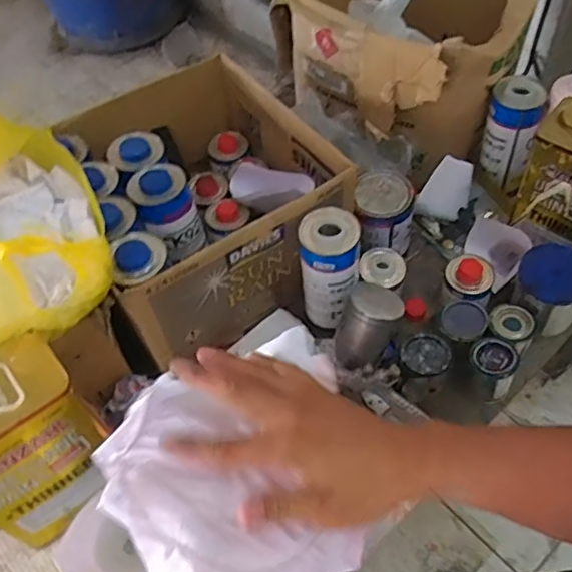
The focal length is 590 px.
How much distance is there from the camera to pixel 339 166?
0.871 meters

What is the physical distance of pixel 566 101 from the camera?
32.15 inches

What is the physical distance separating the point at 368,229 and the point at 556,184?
279 millimetres

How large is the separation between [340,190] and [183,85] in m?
0.409

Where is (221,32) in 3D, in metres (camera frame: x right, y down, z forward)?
(-0.283, -1.134, 2.681)

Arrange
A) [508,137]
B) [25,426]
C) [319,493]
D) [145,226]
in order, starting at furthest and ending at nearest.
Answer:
[508,137] > [145,226] > [25,426] > [319,493]

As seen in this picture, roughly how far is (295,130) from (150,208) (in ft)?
0.852

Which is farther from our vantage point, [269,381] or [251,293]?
[251,293]

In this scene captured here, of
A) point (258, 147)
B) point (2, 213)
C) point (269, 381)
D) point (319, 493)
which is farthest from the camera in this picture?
point (258, 147)

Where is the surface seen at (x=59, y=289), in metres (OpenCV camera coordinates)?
(-0.254, 0.004, 0.672)

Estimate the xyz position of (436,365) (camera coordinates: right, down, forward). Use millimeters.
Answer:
(199, 105, 762)

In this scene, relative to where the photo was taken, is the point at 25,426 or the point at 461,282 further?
the point at 461,282

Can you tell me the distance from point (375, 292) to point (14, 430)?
0.469 m

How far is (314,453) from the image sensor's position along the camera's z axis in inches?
14.45

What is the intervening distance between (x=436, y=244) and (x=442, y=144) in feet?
0.561

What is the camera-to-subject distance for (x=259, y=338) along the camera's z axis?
0.912m

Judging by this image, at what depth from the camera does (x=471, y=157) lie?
3.376 feet

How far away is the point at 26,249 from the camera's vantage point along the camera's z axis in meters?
0.589

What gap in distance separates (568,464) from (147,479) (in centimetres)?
28.2

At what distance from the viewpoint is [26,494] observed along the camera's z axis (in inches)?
26.04

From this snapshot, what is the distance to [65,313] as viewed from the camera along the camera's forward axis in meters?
0.659

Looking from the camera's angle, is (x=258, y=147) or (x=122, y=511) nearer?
(x=122, y=511)

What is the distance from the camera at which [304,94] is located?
42.23 inches
